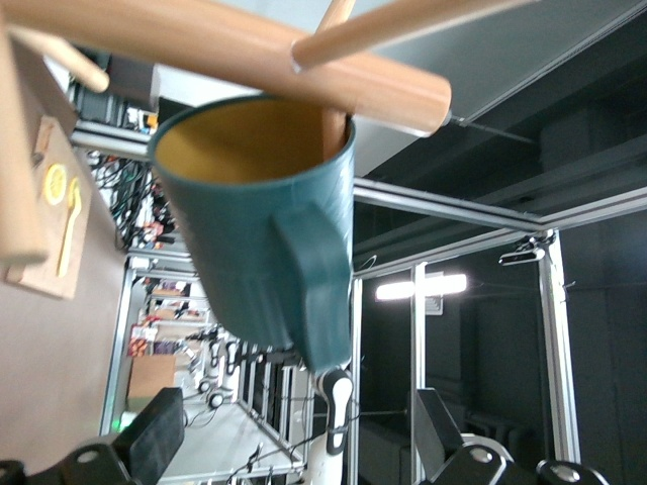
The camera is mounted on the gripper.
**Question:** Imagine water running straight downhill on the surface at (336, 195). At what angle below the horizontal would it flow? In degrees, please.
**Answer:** 54 deg

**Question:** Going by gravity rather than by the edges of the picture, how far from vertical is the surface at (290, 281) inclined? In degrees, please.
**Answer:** 64 deg

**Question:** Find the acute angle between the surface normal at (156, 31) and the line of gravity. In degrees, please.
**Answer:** 82 deg

